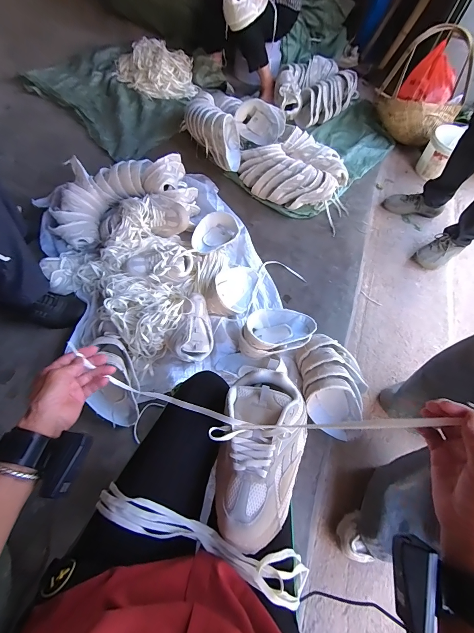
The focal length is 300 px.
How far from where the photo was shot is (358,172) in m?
1.460

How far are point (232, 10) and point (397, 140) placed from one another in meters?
1.007

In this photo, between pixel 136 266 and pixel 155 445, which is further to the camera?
pixel 136 266

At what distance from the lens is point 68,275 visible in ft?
3.429

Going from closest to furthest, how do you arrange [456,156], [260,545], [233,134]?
[260,545] < [456,156] < [233,134]

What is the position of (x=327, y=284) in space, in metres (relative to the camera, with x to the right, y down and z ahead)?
(0.346, -0.121, 1.139)

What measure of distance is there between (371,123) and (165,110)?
1.147 m

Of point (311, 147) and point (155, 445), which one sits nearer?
point (155, 445)

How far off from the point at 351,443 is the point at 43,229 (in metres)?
1.370

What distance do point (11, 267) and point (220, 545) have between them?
89.5 centimetres

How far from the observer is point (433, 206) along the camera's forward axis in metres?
1.302

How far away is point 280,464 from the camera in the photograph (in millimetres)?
420

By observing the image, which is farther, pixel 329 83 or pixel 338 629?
pixel 329 83

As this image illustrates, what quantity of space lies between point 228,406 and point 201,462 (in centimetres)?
10.1

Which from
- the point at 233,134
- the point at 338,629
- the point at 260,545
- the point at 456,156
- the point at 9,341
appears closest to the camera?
the point at 260,545

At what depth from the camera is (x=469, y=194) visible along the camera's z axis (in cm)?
144.2

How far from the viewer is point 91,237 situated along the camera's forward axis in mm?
1097

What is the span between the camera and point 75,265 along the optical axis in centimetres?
109.9

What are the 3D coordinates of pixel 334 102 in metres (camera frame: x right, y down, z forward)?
(0.529, -1.162, 1.619)

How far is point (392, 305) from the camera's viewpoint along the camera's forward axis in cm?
114.8

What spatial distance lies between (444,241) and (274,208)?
0.704 m

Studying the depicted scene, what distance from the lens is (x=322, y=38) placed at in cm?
190.6

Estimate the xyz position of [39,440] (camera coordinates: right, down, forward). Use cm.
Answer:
(-22.5, 14.1, 34.0)
